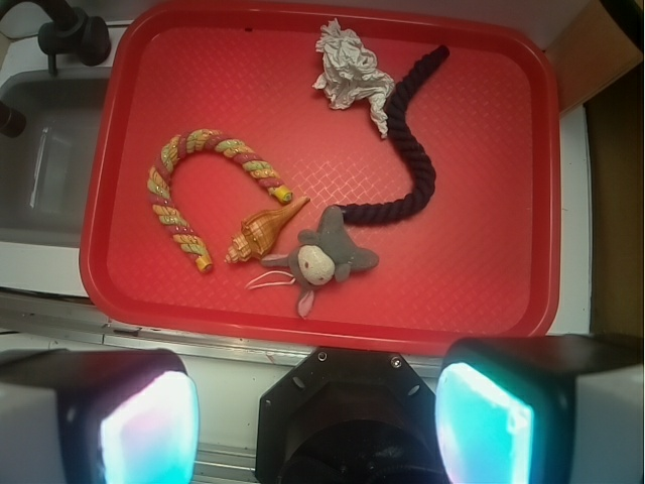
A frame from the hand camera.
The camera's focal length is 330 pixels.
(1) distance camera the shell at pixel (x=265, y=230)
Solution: Approximately 26.9 cm.
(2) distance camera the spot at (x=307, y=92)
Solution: Approximately 30.3 cm.
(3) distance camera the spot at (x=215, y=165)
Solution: Approximately 29.7 cm.
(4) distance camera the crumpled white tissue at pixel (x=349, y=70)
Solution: Approximately 28.0 cm.
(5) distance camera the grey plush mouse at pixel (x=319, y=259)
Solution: Approximately 25.8 cm.
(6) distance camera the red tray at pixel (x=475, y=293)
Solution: Approximately 28.6 cm.
